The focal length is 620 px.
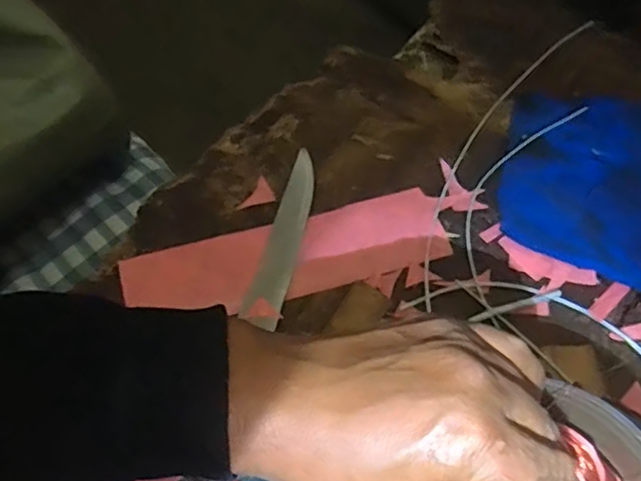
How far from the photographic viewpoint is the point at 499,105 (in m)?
0.625

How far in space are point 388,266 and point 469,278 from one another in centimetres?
6.8

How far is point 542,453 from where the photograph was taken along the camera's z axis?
237 mm

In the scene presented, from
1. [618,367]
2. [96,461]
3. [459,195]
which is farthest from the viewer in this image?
[459,195]

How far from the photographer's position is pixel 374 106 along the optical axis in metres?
0.618

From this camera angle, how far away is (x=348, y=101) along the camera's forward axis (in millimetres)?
614

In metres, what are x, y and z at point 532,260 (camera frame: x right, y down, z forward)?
(0.183, 0.018, 0.536)

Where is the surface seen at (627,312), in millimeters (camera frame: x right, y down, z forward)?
(257, 60, 519)

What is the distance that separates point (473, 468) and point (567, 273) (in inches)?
13.70

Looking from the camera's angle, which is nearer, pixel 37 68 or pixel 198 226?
pixel 198 226

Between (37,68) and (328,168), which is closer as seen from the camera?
(328,168)

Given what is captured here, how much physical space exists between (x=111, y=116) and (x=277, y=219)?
0.291 m

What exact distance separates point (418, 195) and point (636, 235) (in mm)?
193

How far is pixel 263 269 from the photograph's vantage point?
1.658ft

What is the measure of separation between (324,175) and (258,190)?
6.2 cm

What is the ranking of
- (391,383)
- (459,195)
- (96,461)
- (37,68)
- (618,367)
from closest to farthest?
1. (391,383)
2. (96,461)
3. (618,367)
4. (459,195)
5. (37,68)

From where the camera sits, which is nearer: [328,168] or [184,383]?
[184,383]

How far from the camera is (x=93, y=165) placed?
2.441 ft

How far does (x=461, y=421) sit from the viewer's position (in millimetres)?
224

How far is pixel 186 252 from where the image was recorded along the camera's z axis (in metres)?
0.511

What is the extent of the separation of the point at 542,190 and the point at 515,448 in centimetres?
38.3

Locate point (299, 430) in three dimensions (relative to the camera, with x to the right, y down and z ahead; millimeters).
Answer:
(-8, 73, 238)

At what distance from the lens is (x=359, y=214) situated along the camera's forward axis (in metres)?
0.547
